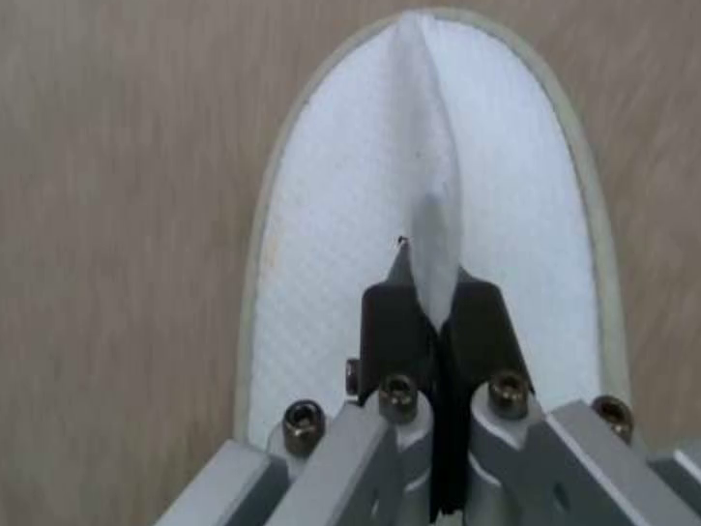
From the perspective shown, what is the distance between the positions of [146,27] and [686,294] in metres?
0.30

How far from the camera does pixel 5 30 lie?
299 millimetres

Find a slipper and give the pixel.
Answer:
(428, 218)

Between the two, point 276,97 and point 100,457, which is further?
point 276,97

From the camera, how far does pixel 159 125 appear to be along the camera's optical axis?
0.24 metres

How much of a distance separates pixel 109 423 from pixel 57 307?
0.168 feet

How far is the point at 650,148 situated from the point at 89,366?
245mm

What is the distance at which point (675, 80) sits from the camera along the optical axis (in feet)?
0.73

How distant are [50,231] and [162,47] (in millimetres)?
106

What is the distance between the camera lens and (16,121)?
0.839ft

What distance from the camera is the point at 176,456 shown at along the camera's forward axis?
0.16 metres

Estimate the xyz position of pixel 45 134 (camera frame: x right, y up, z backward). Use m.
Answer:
(-0.154, 0.049, -0.247)

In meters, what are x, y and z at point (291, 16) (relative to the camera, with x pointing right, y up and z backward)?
(-0.034, 0.109, -0.280)

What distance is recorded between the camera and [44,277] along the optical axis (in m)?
0.20

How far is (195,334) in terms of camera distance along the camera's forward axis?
18.2 cm

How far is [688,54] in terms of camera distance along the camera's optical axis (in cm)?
23.3

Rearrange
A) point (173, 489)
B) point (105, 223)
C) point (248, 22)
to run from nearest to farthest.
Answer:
point (173, 489) < point (105, 223) < point (248, 22)

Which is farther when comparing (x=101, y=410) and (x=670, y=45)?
(x=670, y=45)
